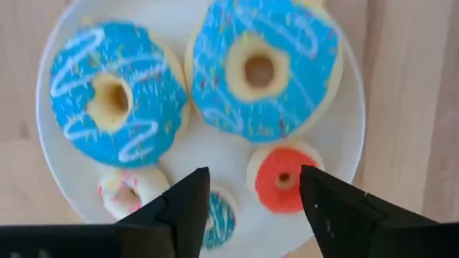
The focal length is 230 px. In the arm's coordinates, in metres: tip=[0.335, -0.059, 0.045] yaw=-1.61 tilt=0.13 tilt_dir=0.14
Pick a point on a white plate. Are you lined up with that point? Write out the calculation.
White plate: at (214, 158)
Going straight down, the gripper lands at: (248, 144)
Error right in the picture ≈ -0.023 m
Error up in the picture ≈ -0.010 m
Picture right, in the arm's axes = (cos(yaw), sin(yaw)) = (cos(-1.61), sin(-1.61)) = (-0.039, -0.999)
Picture up, in the arm's axes = (-sin(yaw), cos(yaw)) = (0.999, -0.039)
Move = error right × picture right + error up × picture up = -0.023 × (-0.039, -0.999) + (-0.010) × (0.999, -0.039) = (-0.009, 0.023) m
Target = tip + move = (0.335, -0.059) + (-0.009, 0.023) = (0.326, -0.036) m
Distance to move = √((-0.009)² + 0.023²) = 0.025 m
Lined up (within 0.02 m)? 0.025 ≥ 0.02, so no
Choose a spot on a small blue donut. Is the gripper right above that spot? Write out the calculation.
Small blue donut: at (220, 220)
Going straight down, the gripper lands at: (248, 144)
Error right in the picture ≈ -0.018 m
Error up in the picture ≈ -0.050 m
Picture right, in the arm's axes = (cos(yaw), sin(yaw)) = (cos(-1.61), sin(-1.61)) = (-0.039, -0.999)
Picture up, in the arm's axes = (-sin(yaw), cos(yaw)) = (0.999, -0.039)
Move = error right × picture right + error up × picture up = -0.018 × (-0.039, -0.999) + (-0.050) × (0.999, -0.039) = (-0.049, 0.020) m
Target = tip + move = (0.335, -0.059) + (-0.049, 0.020) = (0.286, -0.039) m
Distance to move = √((-0.049)² + 0.020²) = 0.053 m
Lined up (within 0.02 m)? 0.053 ≥ 0.02, so no
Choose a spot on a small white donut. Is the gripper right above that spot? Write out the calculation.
Small white donut: at (123, 195)
Going straight down, the gripper lands at: (248, 144)
Error right in the picture ≈ -0.079 m
Error up in the picture ≈ -0.029 m
Picture right, in the arm's axes = (cos(yaw), sin(yaw)) = (cos(-1.61), sin(-1.61)) = (-0.039, -0.999)
Picture up, in the arm's axes = (-sin(yaw), cos(yaw)) = (0.999, -0.039)
Move = error right × picture right + error up × picture up = -0.079 × (-0.039, -0.999) + (-0.029) × (0.999, -0.039) = (-0.026, 0.080) m
Target = tip + move = (0.335, -0.059) + (-0.026, 0.080) = (0.309, 0.021) m
Distance to move = √((-0.026)² + 0.080²) = 0.084 m
Lined up (within 0.02 m)? 0.084 ≥ 0.02, so no
